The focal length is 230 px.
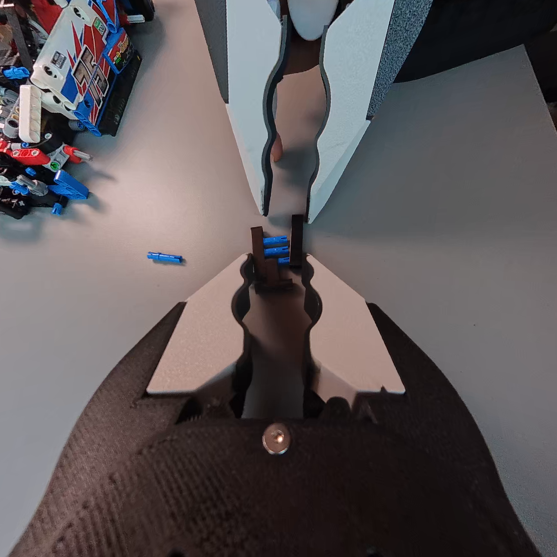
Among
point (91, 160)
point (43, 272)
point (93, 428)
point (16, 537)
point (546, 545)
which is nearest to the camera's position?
point (93, 428)

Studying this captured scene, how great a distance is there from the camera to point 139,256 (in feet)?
0.557

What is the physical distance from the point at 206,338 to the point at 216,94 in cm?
22.7

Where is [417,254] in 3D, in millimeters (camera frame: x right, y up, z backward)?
(89, 15, -150)

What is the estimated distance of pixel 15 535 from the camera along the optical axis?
0.417 ft

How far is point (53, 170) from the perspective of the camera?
0.600 ft

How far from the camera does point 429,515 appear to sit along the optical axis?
4.1cm

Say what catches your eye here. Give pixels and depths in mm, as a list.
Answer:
- grey table (422, 271): 147 mm
- beam assembly (276, 253): 154 mm
- loose pin (165, 258): 162 mm
- model (60, 90): 171 mm

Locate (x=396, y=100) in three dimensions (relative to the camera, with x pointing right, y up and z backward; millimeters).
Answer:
(94, 141, -186)

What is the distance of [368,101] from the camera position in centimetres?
11.0

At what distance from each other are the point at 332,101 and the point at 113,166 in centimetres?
18.5

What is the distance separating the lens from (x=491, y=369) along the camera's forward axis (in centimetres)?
12.8

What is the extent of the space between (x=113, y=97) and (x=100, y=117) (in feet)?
0.083

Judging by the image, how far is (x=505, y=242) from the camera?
14.6cm

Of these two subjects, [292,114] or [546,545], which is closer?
[546,545]

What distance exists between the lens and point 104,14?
19.6cm

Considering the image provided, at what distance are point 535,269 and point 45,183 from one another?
35.2cm

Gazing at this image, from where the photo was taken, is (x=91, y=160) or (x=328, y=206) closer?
(x=328, y=206)
